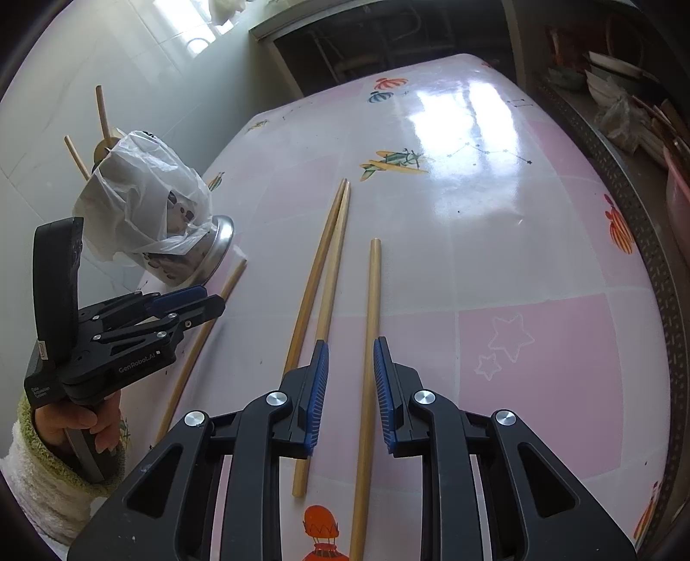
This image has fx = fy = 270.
Next, the distance between the surface at (366,166) and the surface at (326,245).
Options: 0.065 metres | 0.099 metres | 0.150 metres | 0.043 metres
=> 0.099 metres
Of the surface at (548,417) and the surface at (366,166), which one is farther from the camera?
Options: the surface at (366,166) | the surface at (548,417)
=> the surface at (366,166)
Identify the one closer to the camera: the surface at (466,436) or the surface at (445,339).
Options: the surface at (466,436) | the surface at (445,339)
=> the surface at (466,436)
